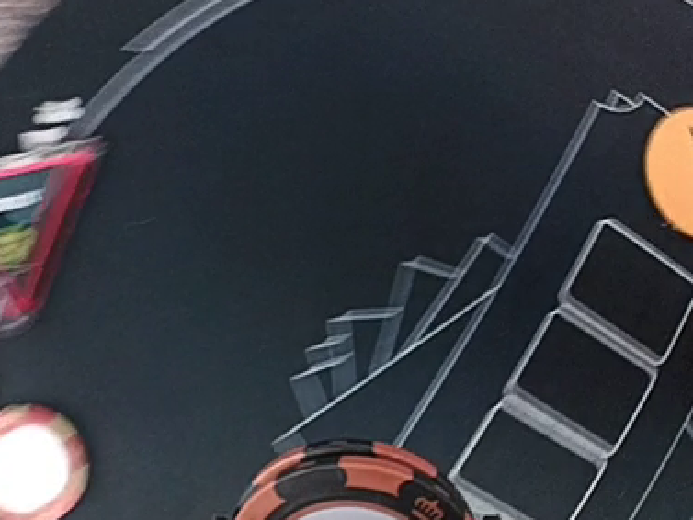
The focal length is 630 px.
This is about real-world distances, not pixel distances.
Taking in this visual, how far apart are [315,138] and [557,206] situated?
0.278ft

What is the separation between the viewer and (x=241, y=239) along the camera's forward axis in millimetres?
202

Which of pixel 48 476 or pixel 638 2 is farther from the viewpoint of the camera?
pixel 638 2

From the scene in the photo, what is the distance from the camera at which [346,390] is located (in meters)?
0.197

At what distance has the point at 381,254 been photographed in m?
0.202

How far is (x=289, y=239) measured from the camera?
202 millimetres

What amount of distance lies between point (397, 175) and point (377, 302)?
42 millimetres

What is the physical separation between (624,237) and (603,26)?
0.265ft

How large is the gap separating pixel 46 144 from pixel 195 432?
113mm

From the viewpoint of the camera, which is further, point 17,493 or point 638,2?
point 638,2

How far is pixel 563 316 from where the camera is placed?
7.88 inches

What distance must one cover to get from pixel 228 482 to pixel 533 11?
0.643 feet

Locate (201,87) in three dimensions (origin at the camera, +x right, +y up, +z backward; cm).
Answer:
(-5.0, 5.9, -20.8)

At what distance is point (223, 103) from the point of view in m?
0.207

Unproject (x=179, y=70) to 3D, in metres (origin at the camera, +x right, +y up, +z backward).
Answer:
(-0.059, 0.066, -0.208)

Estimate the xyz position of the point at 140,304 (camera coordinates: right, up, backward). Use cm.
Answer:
(-6.7, -1.5, -19.9)

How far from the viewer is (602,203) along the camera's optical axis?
205 mm

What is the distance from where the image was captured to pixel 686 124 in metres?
0.206

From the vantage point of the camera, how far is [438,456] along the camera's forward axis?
0.638ft

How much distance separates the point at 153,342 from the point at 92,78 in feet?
0.318
